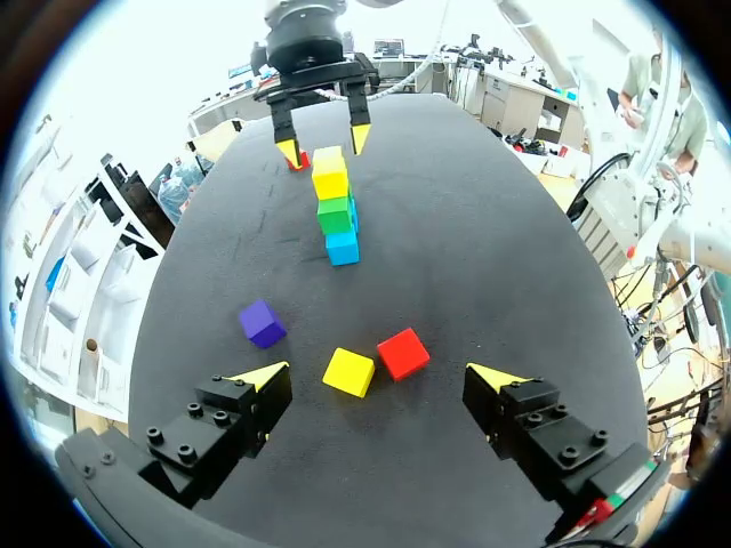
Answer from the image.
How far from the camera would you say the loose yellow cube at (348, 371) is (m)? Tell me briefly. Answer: Close to 0.172 m.
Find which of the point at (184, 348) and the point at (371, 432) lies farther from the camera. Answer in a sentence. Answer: My answer is the point at (184, 348).
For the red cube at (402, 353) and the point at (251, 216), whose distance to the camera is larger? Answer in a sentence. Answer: The more distant is the point at (251, 216).
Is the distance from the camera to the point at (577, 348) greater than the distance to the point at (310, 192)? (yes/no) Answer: no
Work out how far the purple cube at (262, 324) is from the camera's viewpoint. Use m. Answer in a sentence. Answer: That's 0.196 m.
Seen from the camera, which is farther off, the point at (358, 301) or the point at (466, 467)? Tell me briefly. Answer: the point at (358, 301)
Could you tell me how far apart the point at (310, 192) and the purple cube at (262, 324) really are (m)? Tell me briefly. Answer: Around 0.223 m.
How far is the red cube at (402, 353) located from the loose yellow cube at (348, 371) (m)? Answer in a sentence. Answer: My estimate is 0.043 m.
